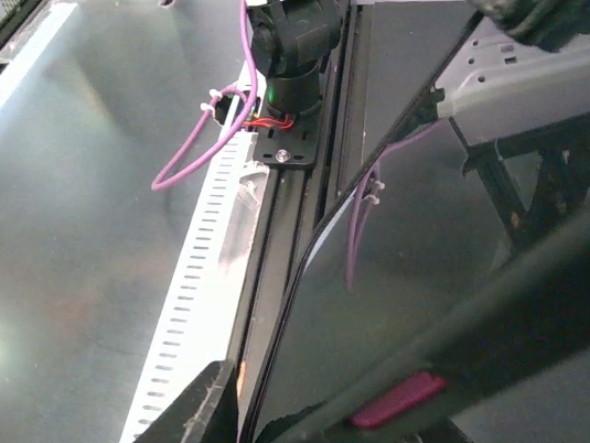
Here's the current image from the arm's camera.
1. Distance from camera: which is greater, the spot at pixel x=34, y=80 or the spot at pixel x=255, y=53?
the spot at pixel x=34, y=80
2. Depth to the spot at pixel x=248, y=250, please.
~42.7 cm
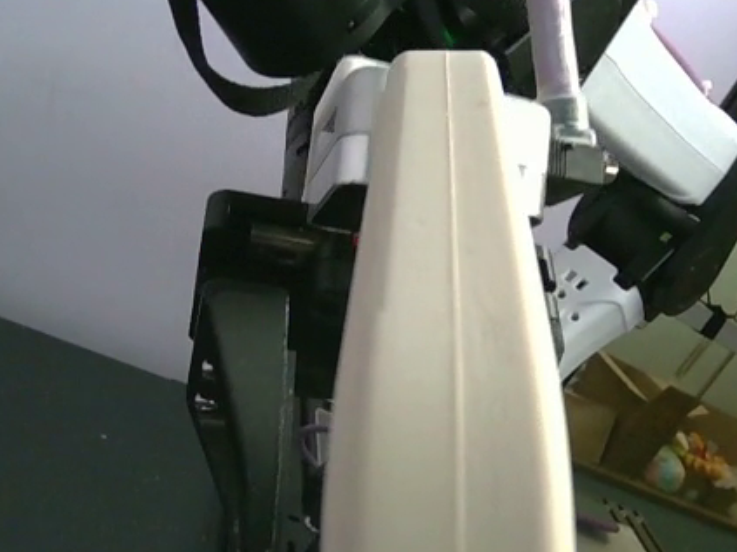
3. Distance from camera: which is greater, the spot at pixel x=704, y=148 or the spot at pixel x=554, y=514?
the spot at pixel x=704, y=148
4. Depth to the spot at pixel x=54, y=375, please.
~60.8 cm
